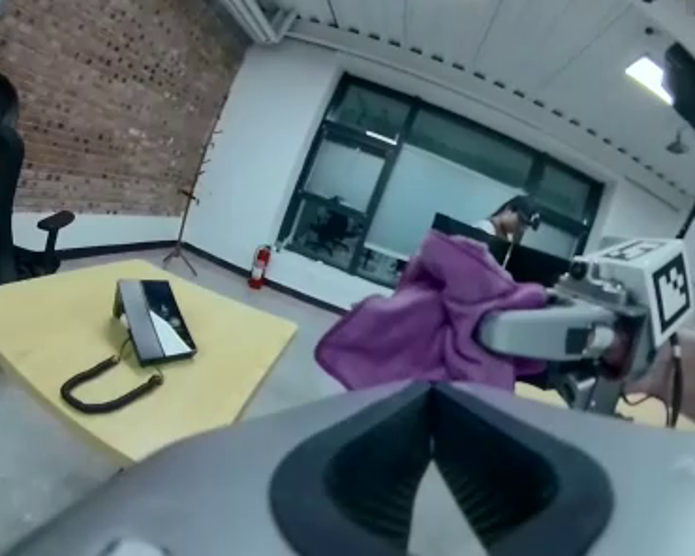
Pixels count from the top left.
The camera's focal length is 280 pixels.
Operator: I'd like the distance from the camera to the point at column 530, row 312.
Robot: That's 157 mm.
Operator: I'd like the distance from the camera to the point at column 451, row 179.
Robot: That's 2904 mm.
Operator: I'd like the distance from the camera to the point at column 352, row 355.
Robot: That's 195 mm.
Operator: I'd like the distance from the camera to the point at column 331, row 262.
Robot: That's 3242 mm.
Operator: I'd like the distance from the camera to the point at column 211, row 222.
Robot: That's 3118 mm.
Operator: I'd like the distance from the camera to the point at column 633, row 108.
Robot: That's 1387 mm.
